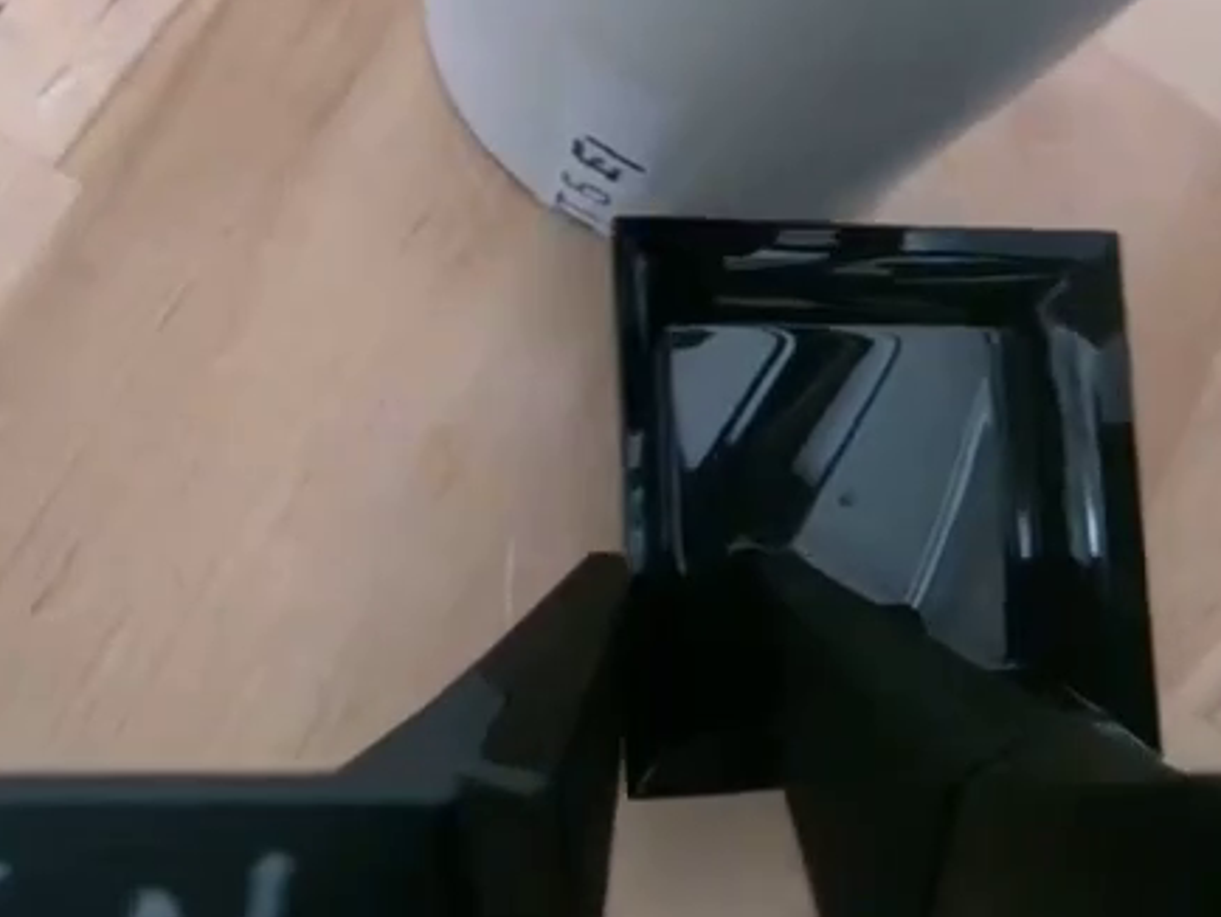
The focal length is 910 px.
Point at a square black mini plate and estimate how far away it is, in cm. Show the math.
Position in the image: (881, 428)
Edges: (625, 508), (1137, 496)
Apparent size = √((1137 − 625)² + (508 − 496)²) = 512 px
Real size ≈ 5.8 cm
Depth = focal length × real size / apparent size = 910 × 5.8 / 512 = 10.3 cm
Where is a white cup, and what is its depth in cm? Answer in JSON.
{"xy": [696, 68], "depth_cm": 7.1}
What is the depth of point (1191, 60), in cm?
13.3
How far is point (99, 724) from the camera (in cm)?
10.3
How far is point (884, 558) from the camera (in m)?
0.10
